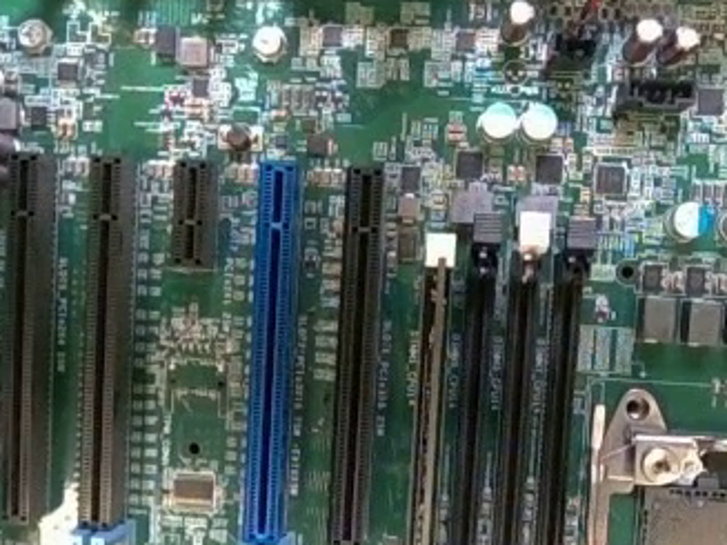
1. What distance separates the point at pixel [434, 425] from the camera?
Roughly 206 millimetres.
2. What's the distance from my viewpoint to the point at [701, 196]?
209 millimetres, roughly.
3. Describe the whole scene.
A green circuit board fills the view, with long vertical slots across its middle and lower part, most of them black and one bright blue. Narrower memory slots with black and white end clips sit to the right of them. Small chips and round capacitors are spread along the top, and a metal bracket with a screw is at the lower right.
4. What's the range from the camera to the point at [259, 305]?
Roughly 209 millimetres.
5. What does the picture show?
It shows a close-up of a green computer motherboard with expansion slots and memory slots.
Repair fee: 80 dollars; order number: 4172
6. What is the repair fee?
The repair fee is 80 dollars.
